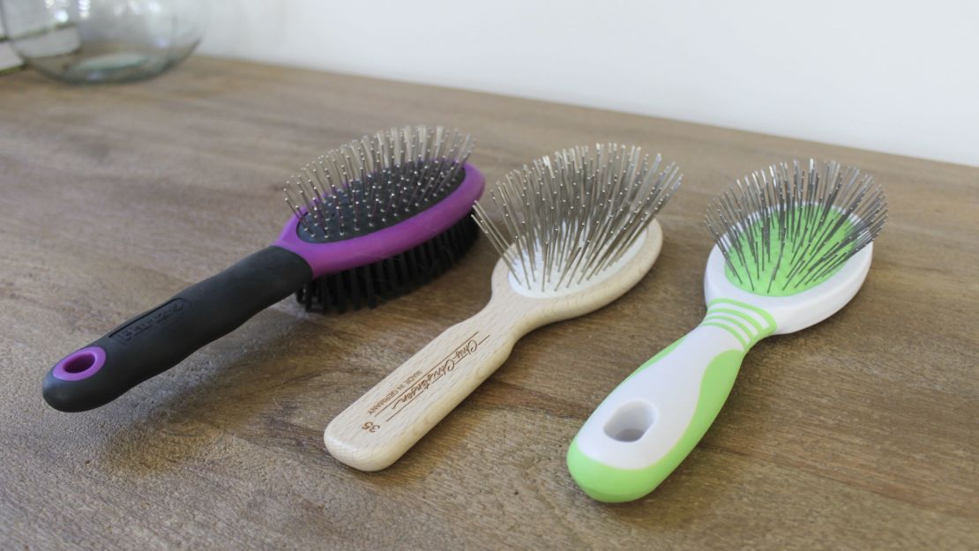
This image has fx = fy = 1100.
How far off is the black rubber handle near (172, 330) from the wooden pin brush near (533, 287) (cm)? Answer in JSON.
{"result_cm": 15.7}
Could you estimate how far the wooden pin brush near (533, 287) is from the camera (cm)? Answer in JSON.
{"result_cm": 49.3}
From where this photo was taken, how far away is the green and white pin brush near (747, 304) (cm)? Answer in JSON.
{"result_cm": 46.8}
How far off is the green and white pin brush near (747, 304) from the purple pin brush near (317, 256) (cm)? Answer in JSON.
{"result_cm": 18.8}
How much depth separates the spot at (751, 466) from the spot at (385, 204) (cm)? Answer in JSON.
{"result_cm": 9.3}
